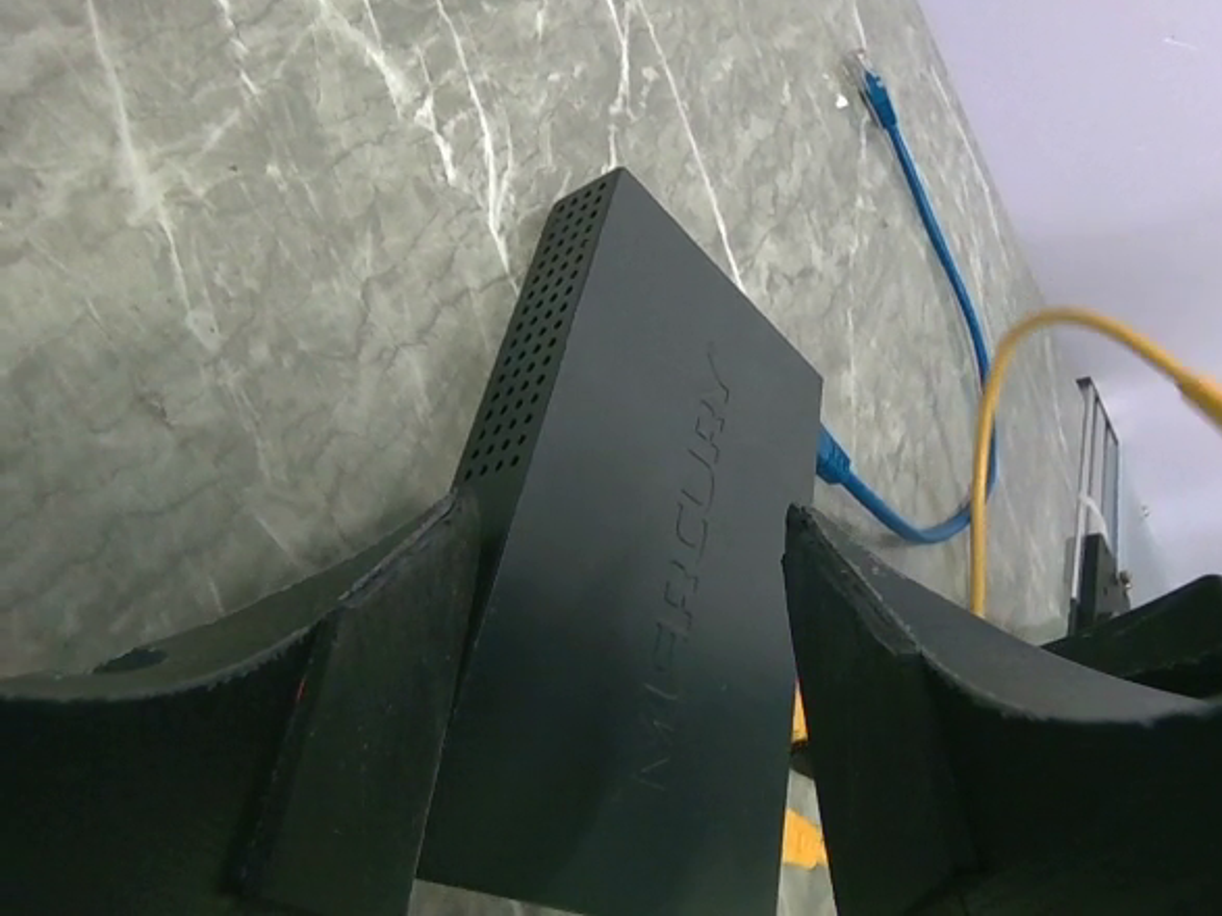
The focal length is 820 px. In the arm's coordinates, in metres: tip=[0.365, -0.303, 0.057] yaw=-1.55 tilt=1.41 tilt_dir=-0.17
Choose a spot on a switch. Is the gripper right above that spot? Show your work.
Switch: pixel (627, 523)
Where the gripper would land: (565, 537)
Gap right in the image: about 0.017 m
Gap up in the image: about 0.007 m
Image right, in the arm's axes = (cos(yaw), sin(yaw)) = (cos(-1.55), sin(-1.55)) = (0.021, -1.000)
Image up, in the arm's axes = (-sin(yaw), cos(yaw)) = (1.000, 0.021)
Move = gap right * image right + gap up * image up = 0.017 * (0.021, -1.000) + 0.007 * (1.000, 0.021) = (0.007, -0.017) m
New position = tip + move = (0.365, -0.303) + (0.007, -0.017) = (0.372, -0.320) m
Length of the move = sqrt(0.007^2 + (-0.017)^2) = 0.018 m
Lined up (within 0.02 m)? 0.018 < 0.02, so yes
